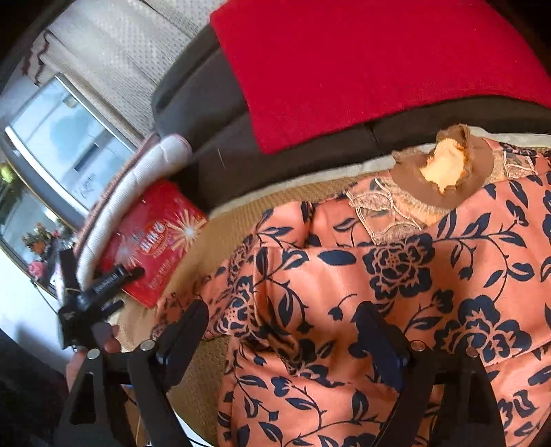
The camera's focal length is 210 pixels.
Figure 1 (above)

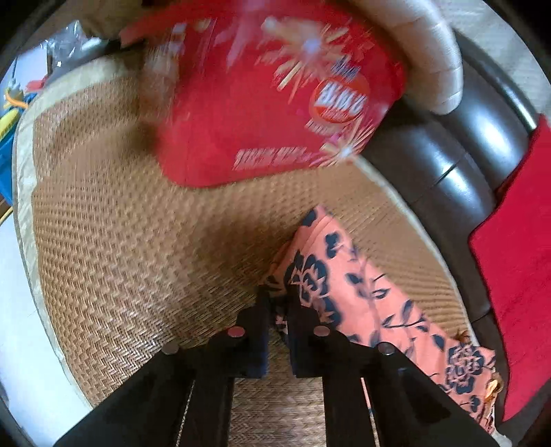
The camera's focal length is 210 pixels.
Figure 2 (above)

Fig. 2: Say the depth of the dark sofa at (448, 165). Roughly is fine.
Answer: 28 cm
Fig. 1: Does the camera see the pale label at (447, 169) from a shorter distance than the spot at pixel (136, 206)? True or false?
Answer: true
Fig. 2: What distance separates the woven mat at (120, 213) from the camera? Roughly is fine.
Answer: 14 cm
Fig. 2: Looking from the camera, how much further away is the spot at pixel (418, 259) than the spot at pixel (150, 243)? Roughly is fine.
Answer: 12 cm
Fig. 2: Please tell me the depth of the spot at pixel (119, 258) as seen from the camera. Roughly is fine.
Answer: 13 cm
